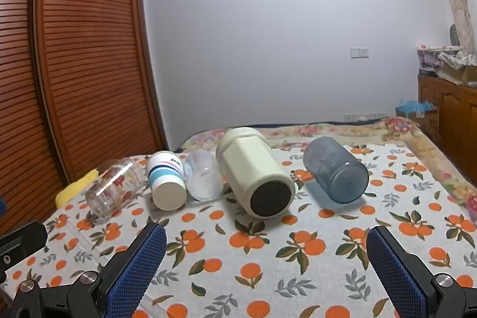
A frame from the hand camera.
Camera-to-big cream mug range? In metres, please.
0.298 m.
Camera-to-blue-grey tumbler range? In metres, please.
0.315 m.
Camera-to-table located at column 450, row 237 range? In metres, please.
0.224 m.
